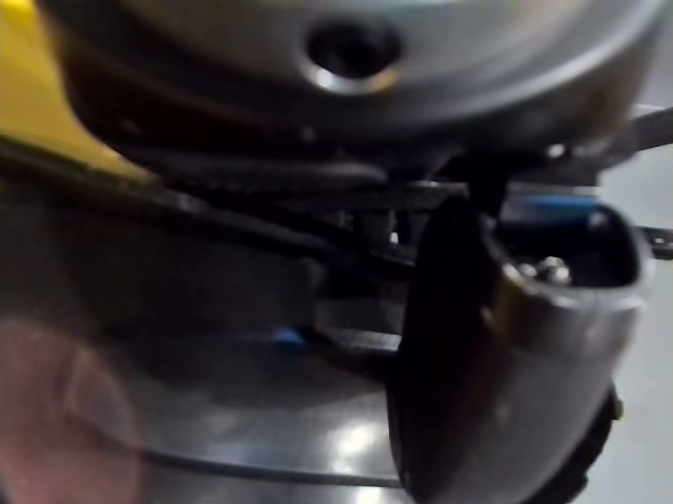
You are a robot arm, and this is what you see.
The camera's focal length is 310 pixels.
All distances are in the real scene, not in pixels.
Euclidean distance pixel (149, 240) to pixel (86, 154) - 2.5 cm
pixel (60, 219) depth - 8.7 cm
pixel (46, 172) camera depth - 7.8 cm
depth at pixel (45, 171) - 7.8 cm
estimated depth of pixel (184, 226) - 8.8 cm
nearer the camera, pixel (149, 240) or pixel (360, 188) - Pixel (360, 188)
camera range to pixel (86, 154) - 7.8 cm
